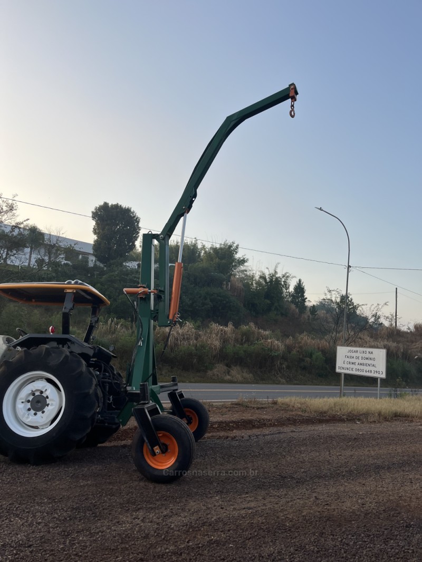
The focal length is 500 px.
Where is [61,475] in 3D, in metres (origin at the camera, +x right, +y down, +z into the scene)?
(-1.45, 1.90, 4.89)

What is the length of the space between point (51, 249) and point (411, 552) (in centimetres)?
3731

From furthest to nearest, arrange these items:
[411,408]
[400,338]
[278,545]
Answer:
[400,338]
[411,408]
[278,545]

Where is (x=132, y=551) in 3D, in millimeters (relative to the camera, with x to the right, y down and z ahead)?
(-513, 1772, 3281)

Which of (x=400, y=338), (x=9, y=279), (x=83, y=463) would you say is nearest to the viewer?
(x=83, y=463)

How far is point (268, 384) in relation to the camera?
27984 mm

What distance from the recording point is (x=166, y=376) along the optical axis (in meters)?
23.8

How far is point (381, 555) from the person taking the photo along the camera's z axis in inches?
135

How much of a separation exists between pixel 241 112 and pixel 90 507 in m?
5.23

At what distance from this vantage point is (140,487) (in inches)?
183

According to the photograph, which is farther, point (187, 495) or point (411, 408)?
point (411, 408)

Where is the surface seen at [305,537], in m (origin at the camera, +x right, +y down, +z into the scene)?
(0.68, 1.86, 3.62)

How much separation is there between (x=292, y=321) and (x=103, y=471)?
169ft

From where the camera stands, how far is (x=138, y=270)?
41.5 m

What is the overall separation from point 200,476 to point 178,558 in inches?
76.1

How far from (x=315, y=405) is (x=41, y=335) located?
308 inches

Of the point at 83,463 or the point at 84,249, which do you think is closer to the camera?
the point at 83,463

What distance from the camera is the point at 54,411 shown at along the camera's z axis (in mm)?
5332

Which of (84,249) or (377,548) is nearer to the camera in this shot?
(377,548)

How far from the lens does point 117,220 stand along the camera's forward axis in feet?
147

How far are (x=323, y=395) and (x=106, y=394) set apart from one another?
16860mm

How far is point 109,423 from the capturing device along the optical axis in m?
5.75

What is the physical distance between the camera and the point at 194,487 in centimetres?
473
